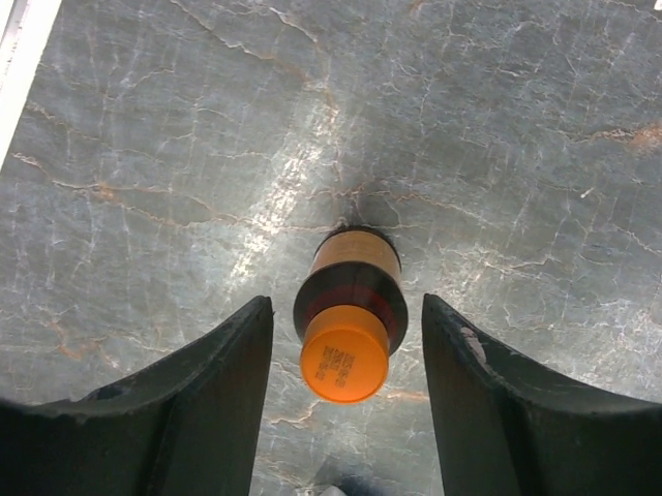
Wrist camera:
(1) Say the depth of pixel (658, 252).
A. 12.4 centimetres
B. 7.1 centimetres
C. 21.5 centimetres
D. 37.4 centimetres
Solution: C
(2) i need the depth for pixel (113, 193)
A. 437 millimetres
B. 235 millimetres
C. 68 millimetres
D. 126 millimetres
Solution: B
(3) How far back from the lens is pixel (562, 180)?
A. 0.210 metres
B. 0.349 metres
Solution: A
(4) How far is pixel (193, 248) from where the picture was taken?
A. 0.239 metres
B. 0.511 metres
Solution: A
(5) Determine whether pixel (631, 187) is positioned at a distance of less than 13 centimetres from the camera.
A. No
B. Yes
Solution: A
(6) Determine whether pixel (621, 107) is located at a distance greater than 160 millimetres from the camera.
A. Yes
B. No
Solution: A
